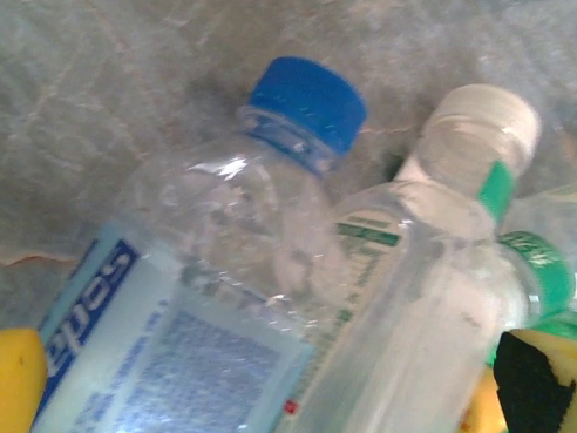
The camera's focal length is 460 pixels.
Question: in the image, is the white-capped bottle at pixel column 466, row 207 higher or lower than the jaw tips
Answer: higher

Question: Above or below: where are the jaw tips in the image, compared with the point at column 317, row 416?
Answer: above

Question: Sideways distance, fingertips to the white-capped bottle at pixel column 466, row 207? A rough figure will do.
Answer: right by 6 cm

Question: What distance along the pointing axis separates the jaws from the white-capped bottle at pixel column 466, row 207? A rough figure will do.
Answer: roughly 6 cm

